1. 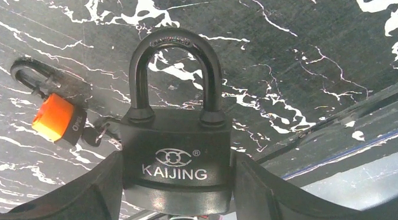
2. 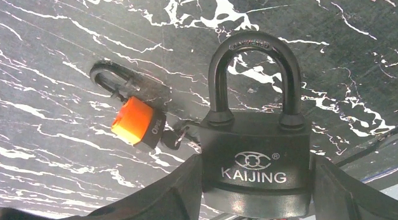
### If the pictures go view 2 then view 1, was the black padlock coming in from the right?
yes

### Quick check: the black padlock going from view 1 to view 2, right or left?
right

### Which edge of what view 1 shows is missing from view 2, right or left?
right

